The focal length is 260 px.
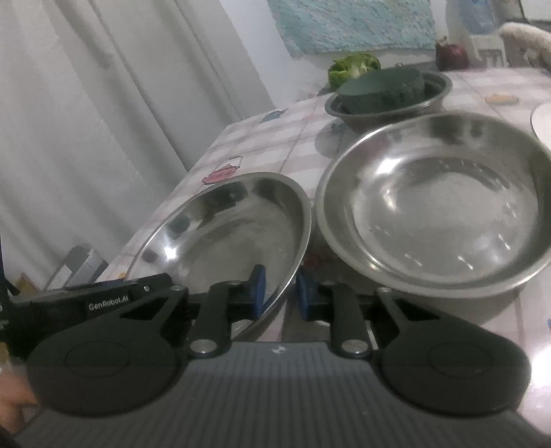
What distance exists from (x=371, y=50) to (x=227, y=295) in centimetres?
212.2

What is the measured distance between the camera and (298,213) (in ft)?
0.606

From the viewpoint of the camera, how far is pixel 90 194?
3.089 ft

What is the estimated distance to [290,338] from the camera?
0.147m

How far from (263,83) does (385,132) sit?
5.254ft

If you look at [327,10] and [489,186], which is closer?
[489,186]

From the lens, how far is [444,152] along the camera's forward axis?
0.201 m

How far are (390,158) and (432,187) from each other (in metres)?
0.053

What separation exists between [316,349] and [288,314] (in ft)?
0.369

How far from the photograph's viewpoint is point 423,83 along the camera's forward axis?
0.784ft

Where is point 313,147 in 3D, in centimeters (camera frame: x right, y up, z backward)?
(4.3, 8.6, -33.4)

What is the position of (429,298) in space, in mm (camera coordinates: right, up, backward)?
(87, -51, -125)

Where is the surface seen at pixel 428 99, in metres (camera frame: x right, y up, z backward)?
(0.169, 0.129, -0.238)

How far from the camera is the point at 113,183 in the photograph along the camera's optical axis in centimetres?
103.3

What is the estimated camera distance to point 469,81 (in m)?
0.308

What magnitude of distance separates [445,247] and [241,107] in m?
1.815

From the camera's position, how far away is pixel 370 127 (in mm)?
257

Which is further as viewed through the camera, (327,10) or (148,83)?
(327,10)

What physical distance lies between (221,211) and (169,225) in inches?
2.11

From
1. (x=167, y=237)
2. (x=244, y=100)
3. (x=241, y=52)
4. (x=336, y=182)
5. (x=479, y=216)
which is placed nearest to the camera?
(x=479, y=216)

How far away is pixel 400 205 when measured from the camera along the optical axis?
0.189 meters

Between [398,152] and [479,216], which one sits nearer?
[479,216]

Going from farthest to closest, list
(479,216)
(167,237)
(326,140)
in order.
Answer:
(326,140), (167,237), (479,216)
